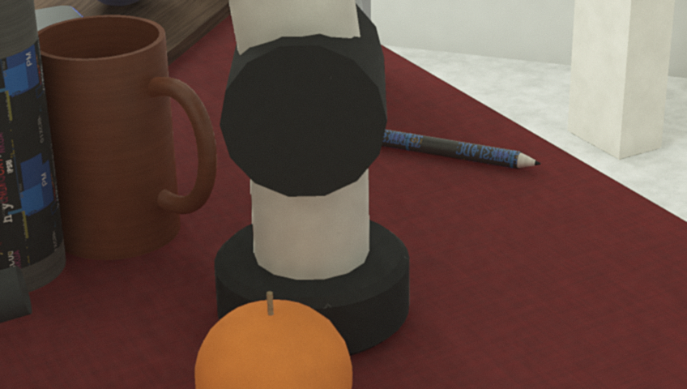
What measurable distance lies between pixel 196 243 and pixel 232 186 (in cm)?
7.3

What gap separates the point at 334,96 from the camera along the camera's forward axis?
23.29 inches

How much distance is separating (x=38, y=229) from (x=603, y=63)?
7.811 ft

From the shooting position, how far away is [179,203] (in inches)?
28.81

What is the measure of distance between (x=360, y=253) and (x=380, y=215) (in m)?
0.126

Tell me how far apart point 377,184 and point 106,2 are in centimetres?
36.3

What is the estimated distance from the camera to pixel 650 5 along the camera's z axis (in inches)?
112.27

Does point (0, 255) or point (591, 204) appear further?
point (591, 204)

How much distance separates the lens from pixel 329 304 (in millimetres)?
631

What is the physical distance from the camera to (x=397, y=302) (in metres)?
0.655

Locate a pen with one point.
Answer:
(457, 150)

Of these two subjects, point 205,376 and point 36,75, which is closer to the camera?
point 205,376

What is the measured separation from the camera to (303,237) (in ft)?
2.087

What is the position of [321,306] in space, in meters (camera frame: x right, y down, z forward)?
(-0.010, 0.052, 0.630)

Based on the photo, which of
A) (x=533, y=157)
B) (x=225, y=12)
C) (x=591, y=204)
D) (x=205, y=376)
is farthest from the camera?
(x=225, y=12)

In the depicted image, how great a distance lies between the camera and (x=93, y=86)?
2.280 ft

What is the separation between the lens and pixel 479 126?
892 millimetres

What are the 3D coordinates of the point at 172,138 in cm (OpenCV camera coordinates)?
(-9.3, -3.0, 74.4)
